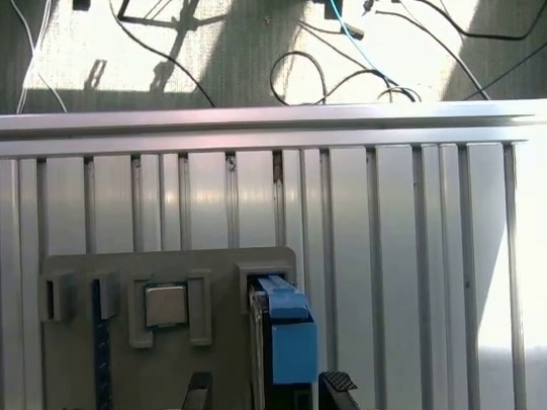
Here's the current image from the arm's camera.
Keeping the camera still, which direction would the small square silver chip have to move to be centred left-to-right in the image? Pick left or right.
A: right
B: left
A: right
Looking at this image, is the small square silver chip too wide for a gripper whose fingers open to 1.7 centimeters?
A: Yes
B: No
A: Yes
